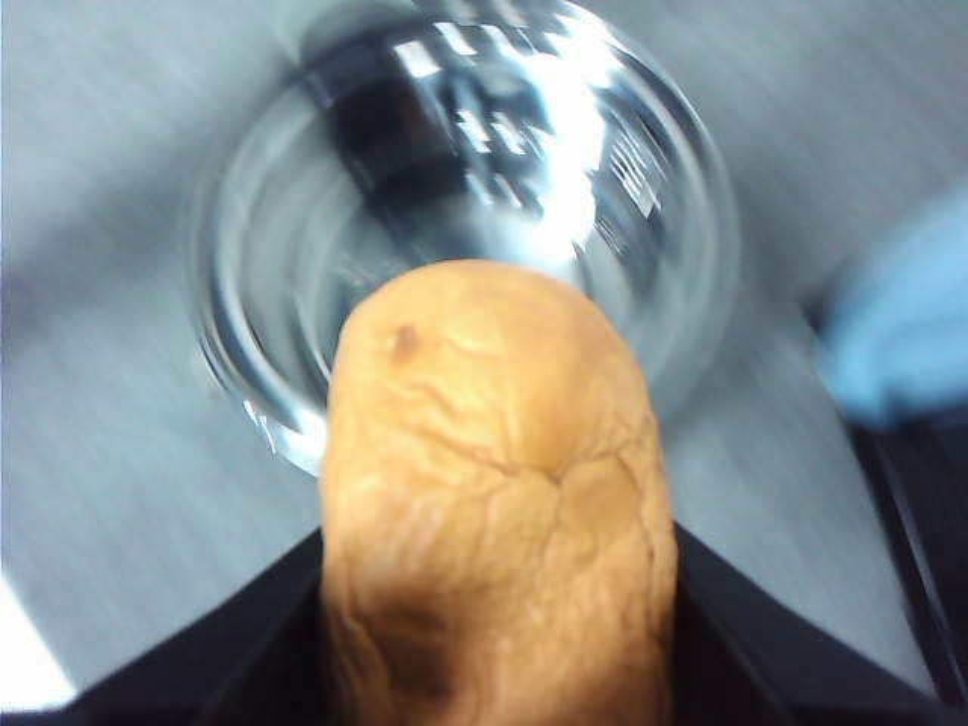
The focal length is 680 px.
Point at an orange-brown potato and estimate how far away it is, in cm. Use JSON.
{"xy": [499, 501], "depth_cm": 8.8}
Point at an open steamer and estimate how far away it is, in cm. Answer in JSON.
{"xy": [471, 212], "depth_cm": 39.6}
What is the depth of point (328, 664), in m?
0.092
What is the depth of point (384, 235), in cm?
39.0
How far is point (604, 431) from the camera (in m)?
0.097
